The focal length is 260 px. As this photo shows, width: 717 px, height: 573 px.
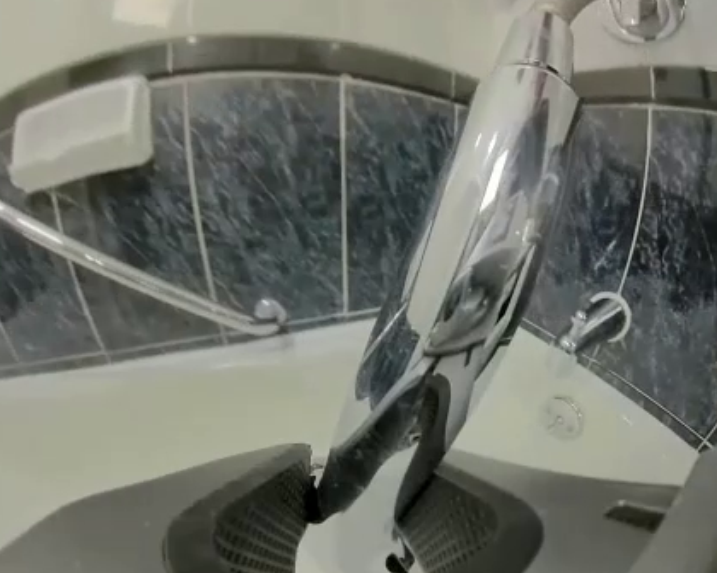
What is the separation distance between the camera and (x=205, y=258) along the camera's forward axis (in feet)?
1.190

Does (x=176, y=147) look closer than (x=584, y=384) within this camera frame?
Yes

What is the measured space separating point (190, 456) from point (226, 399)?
98mm

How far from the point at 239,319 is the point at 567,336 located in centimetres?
43.7

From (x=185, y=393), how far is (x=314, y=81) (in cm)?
52.1

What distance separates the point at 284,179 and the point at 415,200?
0.778 ft

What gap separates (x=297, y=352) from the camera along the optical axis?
43.5 centimetres

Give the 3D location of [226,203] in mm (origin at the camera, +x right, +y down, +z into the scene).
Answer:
(-194, -126, 351)

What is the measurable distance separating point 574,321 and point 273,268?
17.25 inches

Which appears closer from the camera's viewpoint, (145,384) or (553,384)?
(145,384)

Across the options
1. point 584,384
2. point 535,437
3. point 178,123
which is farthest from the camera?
point 584,384

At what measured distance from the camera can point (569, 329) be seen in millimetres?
273

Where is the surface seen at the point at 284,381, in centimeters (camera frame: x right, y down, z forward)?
(-12.0, 15.1, 38.5)

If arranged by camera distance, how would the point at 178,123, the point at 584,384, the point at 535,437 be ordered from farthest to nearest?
the point at 584,384 → the point at 535,437 → the point at 178,123

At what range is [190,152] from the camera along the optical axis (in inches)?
12.10

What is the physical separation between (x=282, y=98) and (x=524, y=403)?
2.027 ft

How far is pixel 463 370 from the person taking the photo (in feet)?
0.206

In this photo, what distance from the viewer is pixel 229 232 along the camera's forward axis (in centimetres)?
36.6

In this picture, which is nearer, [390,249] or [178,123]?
[178,123]

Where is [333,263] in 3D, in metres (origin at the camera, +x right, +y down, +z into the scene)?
(-0.043, -0.041, 0.448)

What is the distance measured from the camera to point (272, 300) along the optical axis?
1.397 feet

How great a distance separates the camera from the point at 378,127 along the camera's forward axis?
397 millimetres

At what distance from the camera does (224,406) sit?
0.333 meters
